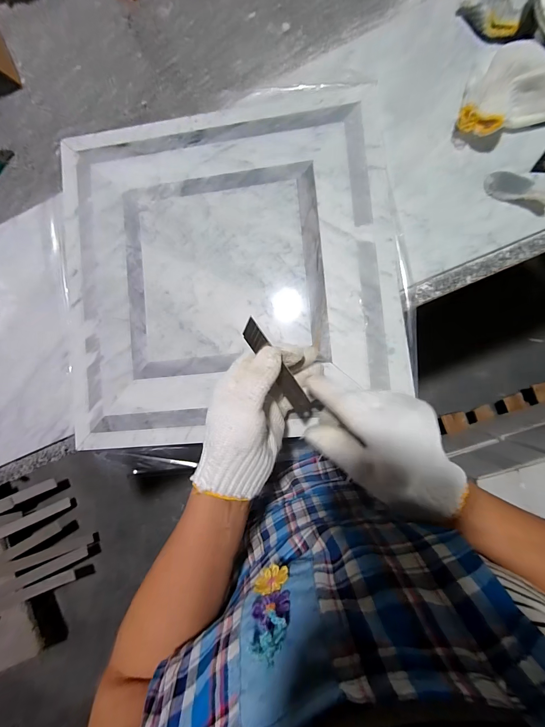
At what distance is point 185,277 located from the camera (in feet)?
1.22

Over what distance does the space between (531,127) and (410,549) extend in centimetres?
47.4

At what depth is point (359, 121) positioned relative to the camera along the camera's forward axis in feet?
1.18

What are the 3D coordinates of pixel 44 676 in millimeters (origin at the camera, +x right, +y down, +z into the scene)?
(-1038, 1422, 1402)

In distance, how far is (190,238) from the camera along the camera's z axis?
37.5cm

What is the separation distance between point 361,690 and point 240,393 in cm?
18.5

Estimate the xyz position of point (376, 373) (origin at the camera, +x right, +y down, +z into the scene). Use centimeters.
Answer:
(11.6, 1.1, 34.5)

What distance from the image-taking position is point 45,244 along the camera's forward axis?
40.2cm

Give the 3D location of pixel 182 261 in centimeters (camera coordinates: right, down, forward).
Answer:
(-10.9, -12.4, 37.4)

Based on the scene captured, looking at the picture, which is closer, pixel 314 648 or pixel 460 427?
pixel 314 648

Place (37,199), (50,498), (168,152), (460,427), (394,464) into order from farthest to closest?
1. (50,498)
2. (460,427)
3. (37,199)
4. (168,152)
5. (394,464)

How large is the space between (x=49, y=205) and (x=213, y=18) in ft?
1.11

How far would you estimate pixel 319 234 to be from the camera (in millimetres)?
359

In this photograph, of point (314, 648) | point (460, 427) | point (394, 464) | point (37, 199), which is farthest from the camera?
point (460, 427)

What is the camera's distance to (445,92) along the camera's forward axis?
1.191ft

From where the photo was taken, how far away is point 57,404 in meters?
0.39

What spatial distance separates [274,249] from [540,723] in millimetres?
383

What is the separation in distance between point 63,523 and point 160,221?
1.38m

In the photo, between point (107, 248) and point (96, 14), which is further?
point (96, 14)

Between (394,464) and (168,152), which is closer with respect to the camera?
(394,464)

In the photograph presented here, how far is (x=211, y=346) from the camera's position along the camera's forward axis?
1.203 feet

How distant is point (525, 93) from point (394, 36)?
0.17 meters

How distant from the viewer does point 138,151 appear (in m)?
0.39
